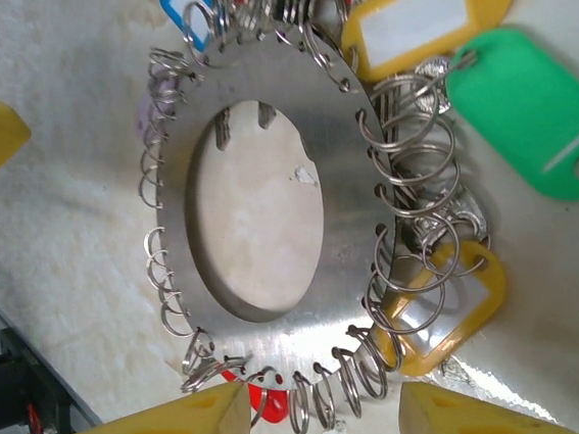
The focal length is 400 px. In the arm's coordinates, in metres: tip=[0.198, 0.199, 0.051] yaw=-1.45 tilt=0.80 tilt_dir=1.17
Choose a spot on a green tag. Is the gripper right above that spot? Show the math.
Green tag: at (545, 123)
Going straight down, the gripper lands at: (403, 360)
Error right in the picture ≈ 0.035 m
Error up in the picture ≈ 0.064 m
Picture right, in the arm's axes = (cos(yaw), sin(yaw)) = (cos(-1.45), sin(-1.45)) = (0.121, -0.993)
Picture up, in the arm's axes = (-sin(yaw), cos(yaw)) = (0.993, 0.121)
Move = error right × picture right + error up × picture up = 0.035 × (0.121, -0.993) + 0.064 × (0.993, 0.121) = (0.068, -0.027) m
New position = tip + move = (0.198, 0.199) + (0.068, -0.027) = (0.266, 0.172) m
Length of the move = √(0.068² + (-0.027)²) = 0.073 m
Lined up (within 0.02 m)? 0.073 ≥ 0.02, so no
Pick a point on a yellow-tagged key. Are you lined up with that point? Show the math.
Yellow-tagged key: at (394, 35)
Going straight down, the gripper lands at: (403, 360)
Error right in the picture ≈ -0.004 m
Error up in the picture ≈ 0.094 m
Picture right, in the arm's axes = (cos(yaw), sin(yaw)) = (cos(-1.45), sin(-1.45)) = (0.121, -0.993)
Picture up, in the arm's axes = (-sin(yaw), cos(yaw)) = (0.993, 0.121)
Move = error right × picture right + error up × picture up = -0.004 × (0.121, -0.993) + 0.094 × (0.993, 0.121) = (0.093, 0.015) m
New position = tip + move = (0.198, 0.199) + (0.093, 0.015) = (0.291, 0.214) m
Length of the move = √(0.093² + 0.015²) = 0.094 m
Lined up (within 0.02 m)? 0.094 ≥ 0.02, so no
